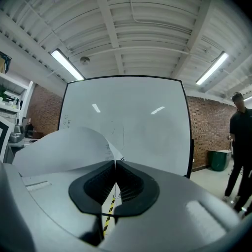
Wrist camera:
How far into the scene is the point at (103,87), counting from the camera?
A: 1715 millimetres
B: 579 millimetres
C: 997 millimetres
D: 336 millimetres
B
How much further away from here is the point at (149,71) than the point at (175,117)?
A: 1261 millimetres
B: 836 millimetres
A
Can you tell how far the point at (88,62) is from the camera?
A: 586 millimetres
B: 1057 millimetres
B
How far does the point at (88,62) sit from the point at (62,89)?
A: 2062 millimetres
B: 4403 millimetres
A
